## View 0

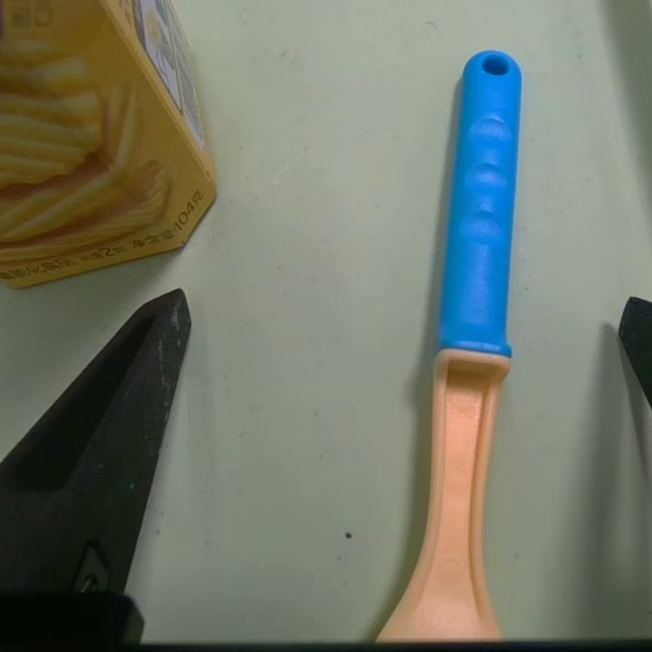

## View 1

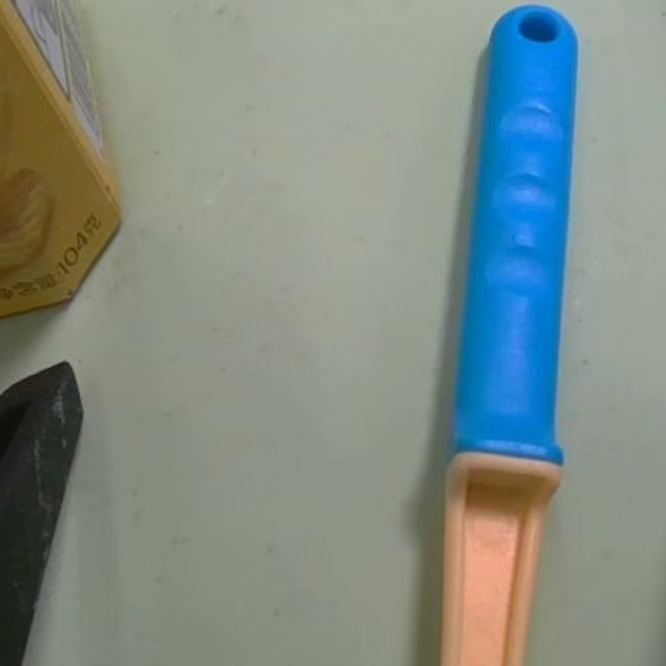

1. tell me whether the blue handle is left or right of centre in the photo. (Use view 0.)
Right
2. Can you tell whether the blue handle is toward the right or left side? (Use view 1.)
Right
